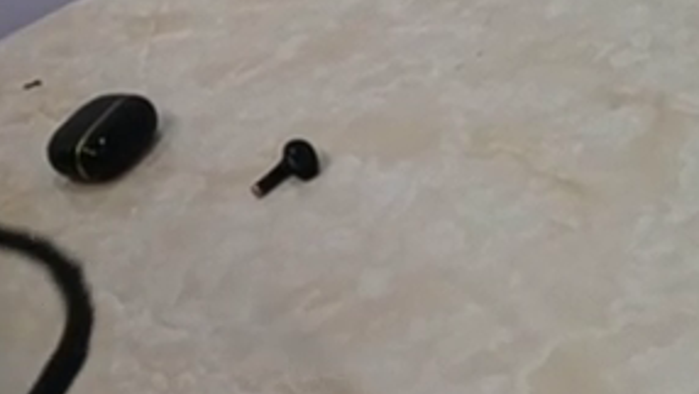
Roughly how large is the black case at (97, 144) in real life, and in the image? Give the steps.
Real size ≈ 5.4 cm
Opposite edges: (65, 177), (145, 97)
Size in the image = √((145 - 65)² + (177 - 97)²) = 113 px
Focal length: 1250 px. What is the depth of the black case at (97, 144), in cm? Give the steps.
Depth = focal length × real size / size in the image = 1250 × 5.4 / 113 = 59.7 cm
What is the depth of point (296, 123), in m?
0.57
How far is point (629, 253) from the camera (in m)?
0.43
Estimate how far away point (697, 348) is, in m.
0.38
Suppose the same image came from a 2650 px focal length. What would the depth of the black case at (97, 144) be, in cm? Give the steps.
Depth = focal length × real size / size in the image = 2650 × 5.4 / 113 = 126.6 cm
